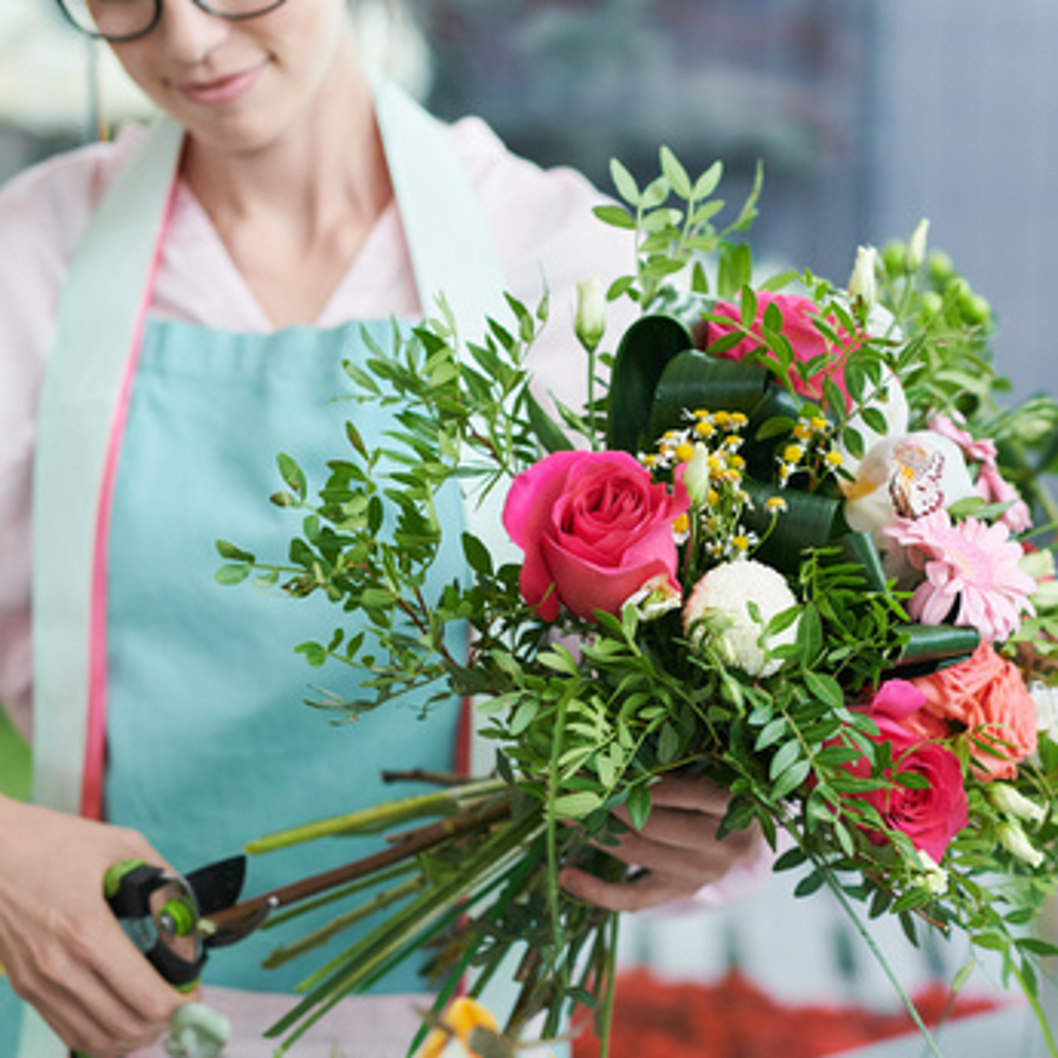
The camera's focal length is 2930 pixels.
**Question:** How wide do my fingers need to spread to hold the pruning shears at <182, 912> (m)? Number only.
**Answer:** 0.065

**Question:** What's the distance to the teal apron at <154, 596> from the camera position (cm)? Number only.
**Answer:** 139.6

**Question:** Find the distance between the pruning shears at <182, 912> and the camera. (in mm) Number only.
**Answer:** 1229

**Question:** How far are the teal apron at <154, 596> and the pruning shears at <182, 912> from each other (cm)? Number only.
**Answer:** 22.2

